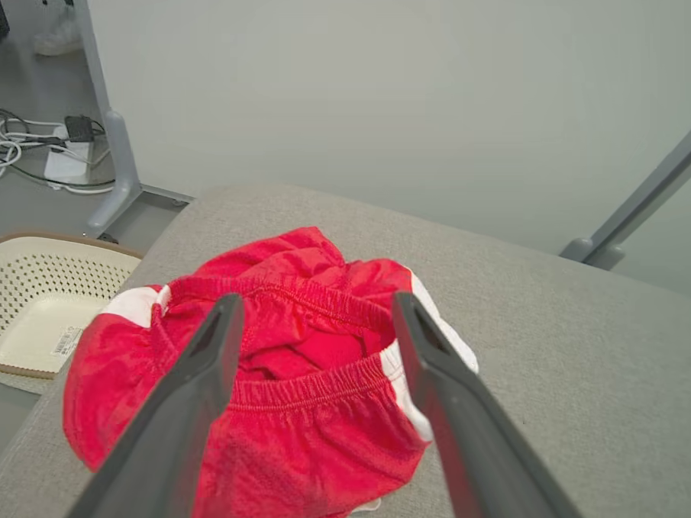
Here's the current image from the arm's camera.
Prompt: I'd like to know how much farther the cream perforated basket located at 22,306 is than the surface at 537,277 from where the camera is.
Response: Roughly 18.8 cm

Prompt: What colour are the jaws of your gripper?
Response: Dark grey

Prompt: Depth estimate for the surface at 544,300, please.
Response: Roughly 39.5 cm

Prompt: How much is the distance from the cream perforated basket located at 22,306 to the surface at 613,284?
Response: Roughly 89.3 cm

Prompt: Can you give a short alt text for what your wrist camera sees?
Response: Gripper over crumpled clothing on a grey surface

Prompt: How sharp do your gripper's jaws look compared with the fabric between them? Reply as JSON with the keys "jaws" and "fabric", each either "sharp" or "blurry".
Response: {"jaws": "blurry", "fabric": "sharp"}

